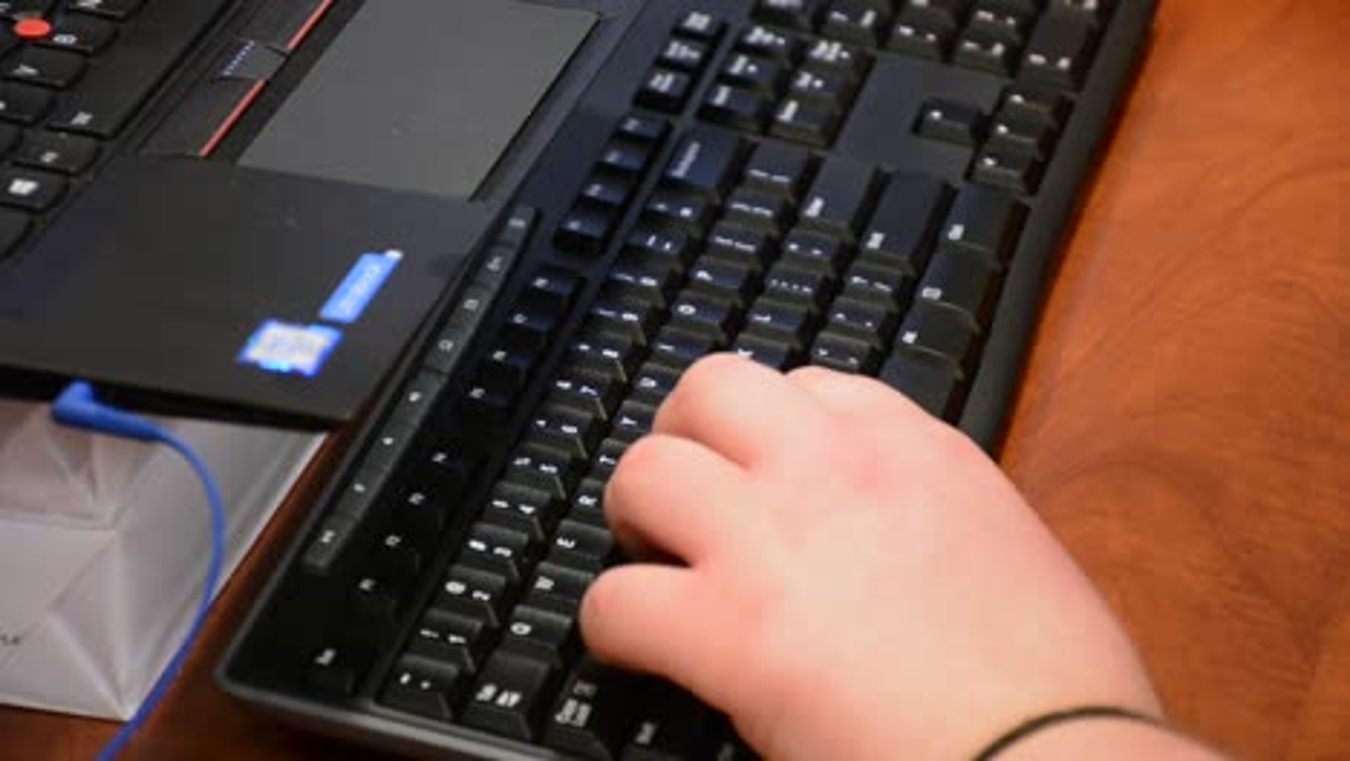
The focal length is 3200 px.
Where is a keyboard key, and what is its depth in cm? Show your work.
Position in the image: (907, 220)
Edges: (889, 260), (927, 177)
Apparent span = sqrt((927 - 889)^2 + (260 - 177)^2) = 91 px
Physical span ≈ 4.1 cm
Depth = focal length * physical span / apparent span = 3200 * 4.1 / 91 = 144.2 cm
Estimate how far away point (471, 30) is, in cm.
147.5
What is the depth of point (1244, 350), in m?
1.412
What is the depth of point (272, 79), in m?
1.422
